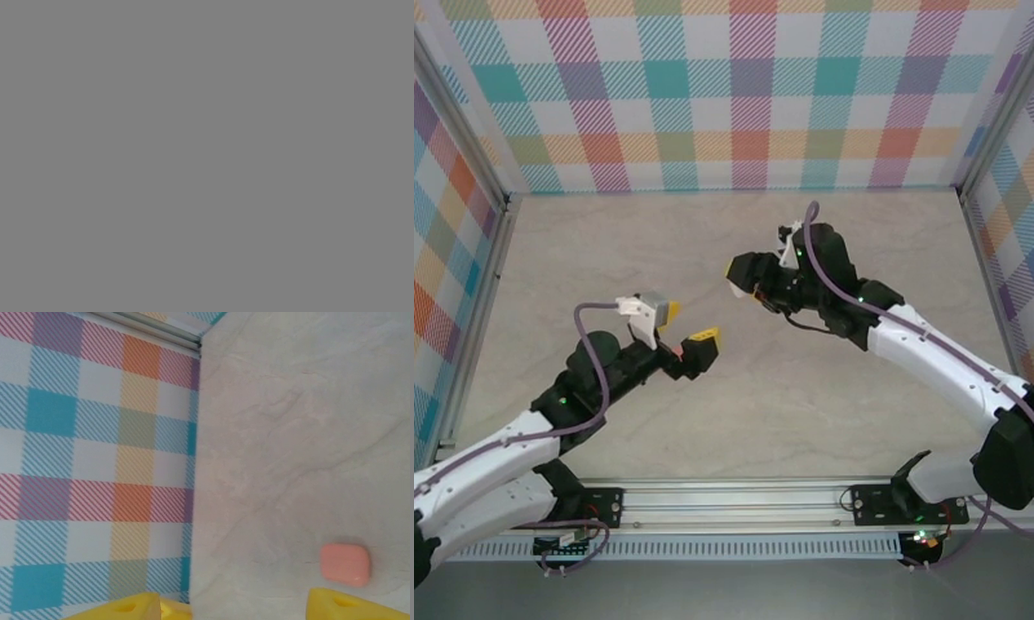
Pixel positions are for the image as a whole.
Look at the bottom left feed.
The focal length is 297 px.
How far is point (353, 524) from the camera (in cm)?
33.7
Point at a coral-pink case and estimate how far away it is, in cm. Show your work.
Pixel: (344, 564)
Edge pixels: (320, 564), (372, 564)
Apparent size = 372 − 320 = 52 px
Actual size ≈ 5.6 cm
Distance = focal length × actual size ÷ apparent size = 297 × 5.6 ÷ 52 = 32.0 cm
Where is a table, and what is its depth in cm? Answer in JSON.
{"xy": [330, 425], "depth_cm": 37.4}
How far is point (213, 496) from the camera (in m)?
0.607
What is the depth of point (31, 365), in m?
0.581
